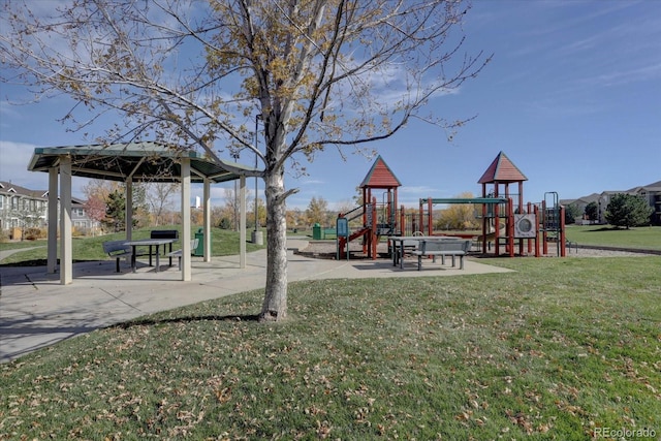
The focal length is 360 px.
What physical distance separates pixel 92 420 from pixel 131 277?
287 inches

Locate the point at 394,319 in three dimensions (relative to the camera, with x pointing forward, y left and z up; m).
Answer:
(5.45, -0.95, -1.49)

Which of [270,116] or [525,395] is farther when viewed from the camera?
[270,116]

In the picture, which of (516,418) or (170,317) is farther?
(170,317)

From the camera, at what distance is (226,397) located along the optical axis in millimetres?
3402

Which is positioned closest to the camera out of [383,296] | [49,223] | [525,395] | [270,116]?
[525,395]

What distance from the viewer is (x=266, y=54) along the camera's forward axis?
511cm

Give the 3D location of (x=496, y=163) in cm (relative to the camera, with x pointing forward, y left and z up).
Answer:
(1664, -761, 261)

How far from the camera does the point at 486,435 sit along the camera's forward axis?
2.86 m

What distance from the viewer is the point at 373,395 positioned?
11.2 ft

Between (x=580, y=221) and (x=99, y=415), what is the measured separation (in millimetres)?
94656

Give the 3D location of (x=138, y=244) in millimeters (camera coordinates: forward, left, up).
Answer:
(10086, 5330, -661)

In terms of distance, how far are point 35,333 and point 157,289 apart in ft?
9.35

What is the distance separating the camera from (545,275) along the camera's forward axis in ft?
29.2

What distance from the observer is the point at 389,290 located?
7.24 m

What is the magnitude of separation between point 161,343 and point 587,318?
592cm

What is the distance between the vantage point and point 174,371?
3.85 metres

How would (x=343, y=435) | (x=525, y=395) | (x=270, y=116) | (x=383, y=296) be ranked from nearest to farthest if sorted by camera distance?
(x=343, y=435)
(x=525, y=395)
(x=270, y=116)
(x=383, y=296)

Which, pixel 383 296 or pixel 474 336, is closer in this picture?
pixel 474 336

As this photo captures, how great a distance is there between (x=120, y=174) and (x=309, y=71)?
9.69m

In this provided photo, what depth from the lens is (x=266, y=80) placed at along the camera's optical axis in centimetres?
522

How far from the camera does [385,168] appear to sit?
15.2 m

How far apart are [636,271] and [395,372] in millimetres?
9151
